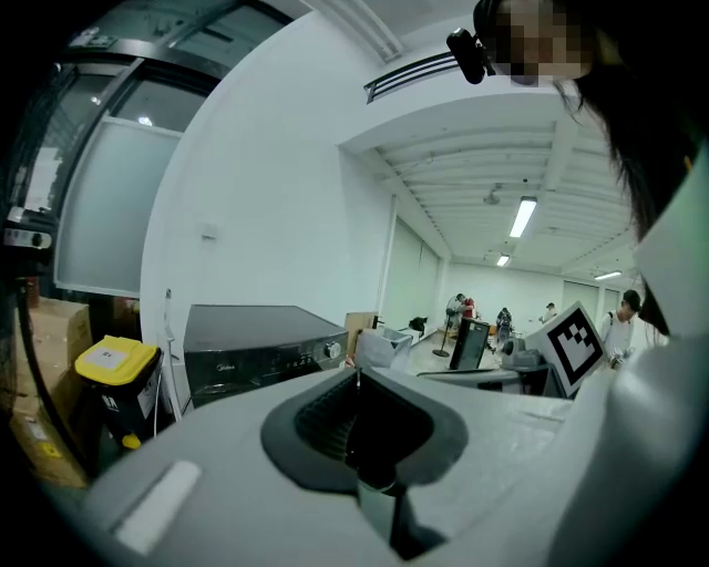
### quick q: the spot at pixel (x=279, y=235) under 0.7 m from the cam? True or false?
False.

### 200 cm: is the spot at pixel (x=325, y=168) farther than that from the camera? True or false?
False.

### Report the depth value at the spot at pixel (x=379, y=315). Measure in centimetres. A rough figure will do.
224

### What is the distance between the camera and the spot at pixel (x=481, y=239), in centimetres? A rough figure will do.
336

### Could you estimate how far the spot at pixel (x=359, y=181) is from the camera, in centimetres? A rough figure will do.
162

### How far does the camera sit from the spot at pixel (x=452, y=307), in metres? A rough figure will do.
3.44

